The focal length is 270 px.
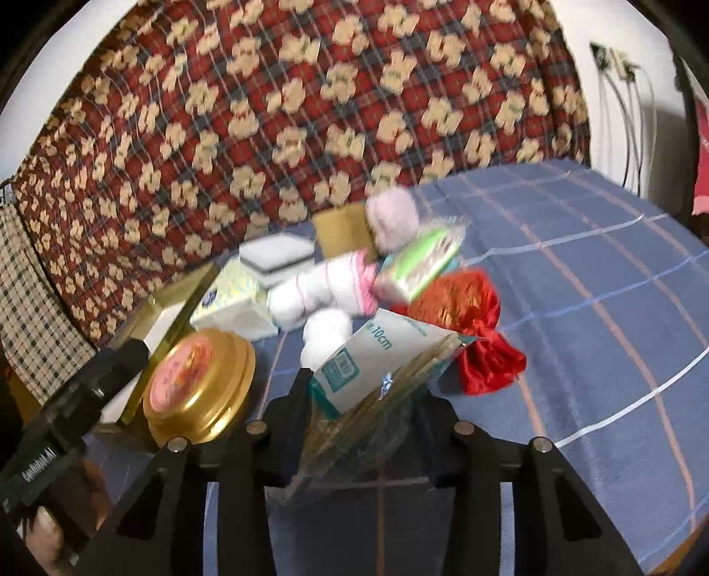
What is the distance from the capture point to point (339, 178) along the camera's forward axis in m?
0.468

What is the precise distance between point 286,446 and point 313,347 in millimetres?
113

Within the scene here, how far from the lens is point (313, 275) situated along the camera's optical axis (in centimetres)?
22.6

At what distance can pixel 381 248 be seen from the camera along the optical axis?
270 millimetres

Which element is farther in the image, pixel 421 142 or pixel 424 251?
pixel 421 142

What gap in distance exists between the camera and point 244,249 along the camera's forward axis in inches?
9.36

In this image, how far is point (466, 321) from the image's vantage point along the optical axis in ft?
0.513

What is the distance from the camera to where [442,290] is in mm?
176

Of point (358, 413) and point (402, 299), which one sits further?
point (402, 299)

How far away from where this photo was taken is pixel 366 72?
13.25 inches

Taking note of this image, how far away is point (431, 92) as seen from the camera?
355 millimetres

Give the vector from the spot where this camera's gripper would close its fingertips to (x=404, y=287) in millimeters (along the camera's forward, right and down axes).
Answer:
(66, 33, -49)

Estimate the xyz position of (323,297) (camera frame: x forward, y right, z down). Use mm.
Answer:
(223, -28, -7)

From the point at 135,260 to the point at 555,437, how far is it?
850 millimetres

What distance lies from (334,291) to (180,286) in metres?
0.339

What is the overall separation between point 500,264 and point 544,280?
0.152 feet

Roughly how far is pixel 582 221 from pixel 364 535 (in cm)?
35.6

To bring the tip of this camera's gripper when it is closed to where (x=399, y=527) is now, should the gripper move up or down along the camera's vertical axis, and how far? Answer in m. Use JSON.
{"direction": "down", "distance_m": 0.071}

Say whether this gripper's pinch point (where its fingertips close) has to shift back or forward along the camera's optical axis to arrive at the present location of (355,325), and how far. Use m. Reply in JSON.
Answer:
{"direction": "forward", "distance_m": 0.099}

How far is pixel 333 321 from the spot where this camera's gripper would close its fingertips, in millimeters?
76

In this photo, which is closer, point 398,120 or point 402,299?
point 402,299

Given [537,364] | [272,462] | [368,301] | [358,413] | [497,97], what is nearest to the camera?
[272,462]

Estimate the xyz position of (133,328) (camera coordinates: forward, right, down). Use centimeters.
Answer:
(35.0, -38.6, 4.0)

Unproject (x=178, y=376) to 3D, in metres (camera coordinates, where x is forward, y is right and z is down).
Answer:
(0.170, -0.136, 0.055)

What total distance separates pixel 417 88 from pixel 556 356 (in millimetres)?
461

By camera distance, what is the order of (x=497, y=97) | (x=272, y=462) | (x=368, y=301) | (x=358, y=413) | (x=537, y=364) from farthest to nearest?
(x=497, y=97) → (x=368, y=301) → (x=537, y=364) → (x=358, y=413) → (x=272, y=462)

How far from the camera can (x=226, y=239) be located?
530mm
